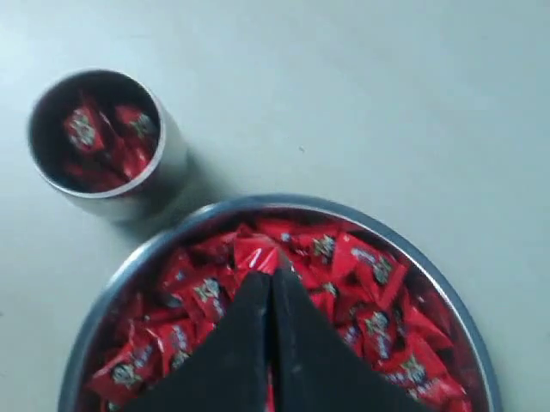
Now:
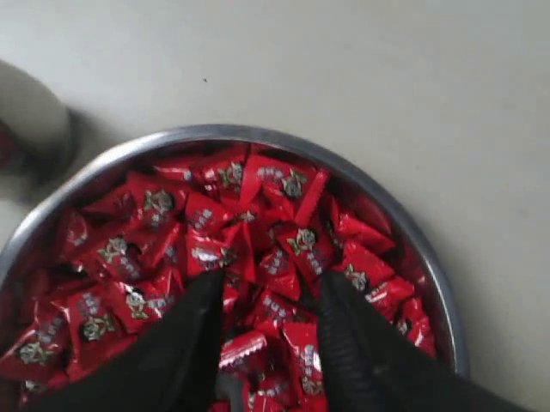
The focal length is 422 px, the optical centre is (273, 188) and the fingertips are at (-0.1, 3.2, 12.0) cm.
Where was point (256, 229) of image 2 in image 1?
[339, 303]
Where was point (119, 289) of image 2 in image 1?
[210, 330]
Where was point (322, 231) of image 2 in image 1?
[391, 317]
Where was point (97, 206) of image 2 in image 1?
[202, 247]
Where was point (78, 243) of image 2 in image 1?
[179, 277]
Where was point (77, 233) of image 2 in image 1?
[180, 268]
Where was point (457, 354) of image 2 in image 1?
out of view
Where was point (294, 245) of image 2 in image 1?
[369, 326]
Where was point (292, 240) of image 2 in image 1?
[368, 321]
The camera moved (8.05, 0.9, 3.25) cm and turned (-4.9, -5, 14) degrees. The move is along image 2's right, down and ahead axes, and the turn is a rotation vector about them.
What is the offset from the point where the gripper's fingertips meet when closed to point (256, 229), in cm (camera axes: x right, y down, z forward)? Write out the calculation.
Match in image 1: (339, 303)
Lens distortion: small
With the camera's turn undone = (339, 303) rotated by (4.9, 5, -14) degrees = (397, 244)
Shift in x = 397 − 256 = 141 px
Pixels from centre = 397 − 273 = 124 px
Depth = (focal length × move right − pixels from centre × move ahead) / shift = (422 × 8.05 − 124 × 3.25) / 141 = (3397.1 − 403) / 141 = 2994.1 / 141 = 21.2 cm
Right of the camera = (x − centre x) × depth / focal length = (256 − 273) × 21.2 / 422 = -0.9 cm
Down from the camera = (y − centre y) × depth / focal length = (229 − 188) × 21.2 / 422 = 2.1 cm
Offset = (right, down, depth) − fingertips = (-0.9, 2.1, 21.2) − (-0.1, 3.2, 12.0) = (-0.8, -1.1, 9.2) cm
If I closed now, would that point be between the fingertips? no
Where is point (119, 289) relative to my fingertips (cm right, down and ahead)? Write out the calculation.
Match in image 1: (210, 330)
Lens distortion: small
With the camera's turn undone = (210, 330) rotated by (4.9, 5, -14) degrees = (279, 297)
Shift in x = 279 − 119 = 160 px
Pixels from centre = 279 − 273 = 6 px
Depth = (focal length × move right − pixels from centre × move ahead) / shift = (422 × 8.05 − 6 × 3.25) / 160 = (3397.1 − 19.5) / 160 = 3377.6 / 160 = 21.1 cm
Right of the camera = (x − centre x) × depth / focal length = (119 − 273) × 21.1 / 422 = -7.7 cm
Down from the camera = (y − centre y) × depth / focal length = (289 − 188) × 21.1 / 422 = 5.1 cm
Offset = (right, down, depth) − fingertips = (-7.7, 5.1, 21.1) − (-0.1, 3.2, 12.0) = (-7.6, 1.9, 9.1) cm
If I closed now, would that point be between the fingertips? no
